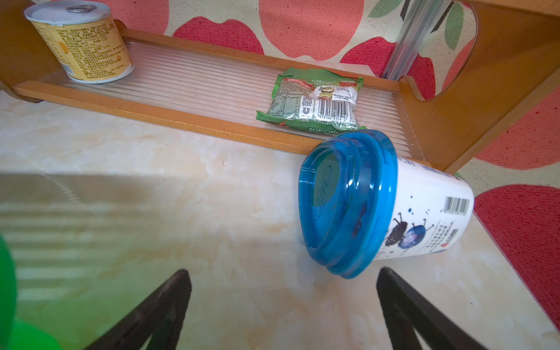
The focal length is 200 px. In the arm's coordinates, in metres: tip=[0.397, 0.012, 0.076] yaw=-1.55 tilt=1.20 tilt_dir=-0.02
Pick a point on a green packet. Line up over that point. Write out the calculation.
Green packet: pixel (313, 95)
Spot straight below the gripper: (272, 305)
Offset right in the picture ≈ 0.040 m
Offset up in the picture ≈ 0.201 m
Picture right, in the arm's axes = (cos(yaw), sin(yaw)) = (cos(-1.55), sin(-1.55)) = (0.021, -1.000)
Picture up, in the arm's axes = (-sin(yaw), cos(yaw)) = (1.000, 0.021)
Move = offset right · picture right + offset up · picture up = 0.040 · (0.021, -1.000) + 0.201 · (1.000, 0.021) = (0.202, -0.036) m
Goal = tip + move = (0.397, 0.012) + (0.202, -0.036) = (0.599, -0.024) m
Distance to move = √(0.202² + (-0.036)²) = 0.205 m
Already lined up (within 0.02 m)? 0.205 ≥ 0.02, so no
